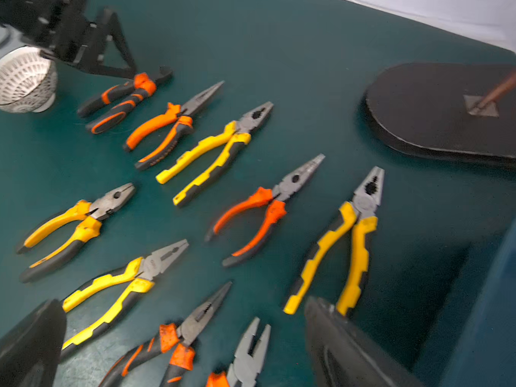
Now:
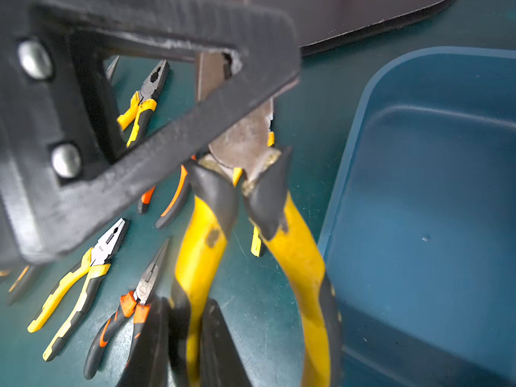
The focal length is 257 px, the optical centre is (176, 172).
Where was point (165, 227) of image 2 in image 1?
[233, 268]
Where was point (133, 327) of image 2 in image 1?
[167, 368]
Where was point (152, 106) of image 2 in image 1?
[246, 140]
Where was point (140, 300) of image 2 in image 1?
[183, 339]
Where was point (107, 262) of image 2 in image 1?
[153, 280]
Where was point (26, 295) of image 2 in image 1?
[44, 277]
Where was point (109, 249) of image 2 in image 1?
[161, 267]
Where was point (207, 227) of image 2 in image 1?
moved
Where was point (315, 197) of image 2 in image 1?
[413, 304]
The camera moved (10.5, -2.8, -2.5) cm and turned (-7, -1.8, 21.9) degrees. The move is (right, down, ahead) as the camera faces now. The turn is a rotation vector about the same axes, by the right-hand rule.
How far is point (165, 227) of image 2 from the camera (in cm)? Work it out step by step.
Match in image 1: (233, 268)
Lens distortion: small, but non-square pixels can throw off triangulation
Estimated depth ≈ 30.4 cm
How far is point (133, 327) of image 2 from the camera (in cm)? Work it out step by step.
Match in image 1: (167, 368)
Lens distortion: small, but non-square pixels can throw off triangulation
Estimated depth ≈ 28.3 cm
